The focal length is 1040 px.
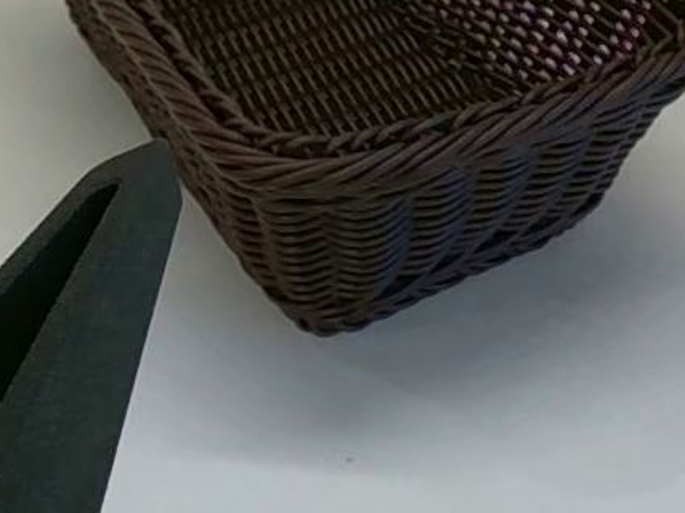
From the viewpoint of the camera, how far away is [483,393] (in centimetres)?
40.3

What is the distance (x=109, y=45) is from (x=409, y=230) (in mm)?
200

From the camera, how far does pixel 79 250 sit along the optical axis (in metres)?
0.104

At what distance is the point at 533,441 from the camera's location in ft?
1.265

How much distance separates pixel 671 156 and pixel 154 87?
261 millimetres

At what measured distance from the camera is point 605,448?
383 millimetres

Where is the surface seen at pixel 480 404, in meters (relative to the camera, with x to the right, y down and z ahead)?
(0.054, 0.057, 0.399)

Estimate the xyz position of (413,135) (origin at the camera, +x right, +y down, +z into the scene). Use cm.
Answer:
(2.5, -4.2, 35.5)

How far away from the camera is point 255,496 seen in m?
0.376

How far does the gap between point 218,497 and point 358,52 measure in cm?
27.0

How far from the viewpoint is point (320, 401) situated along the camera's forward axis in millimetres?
405

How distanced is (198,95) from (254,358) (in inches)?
4.31

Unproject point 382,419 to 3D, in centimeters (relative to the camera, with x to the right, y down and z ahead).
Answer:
(1.7, 6.1, 39.7)

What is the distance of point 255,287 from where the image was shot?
45.2 centimetres

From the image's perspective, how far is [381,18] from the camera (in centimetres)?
57.8

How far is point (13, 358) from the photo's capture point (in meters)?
0.095

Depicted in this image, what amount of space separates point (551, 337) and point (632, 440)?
58 mm

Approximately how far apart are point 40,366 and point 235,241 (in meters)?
0.333
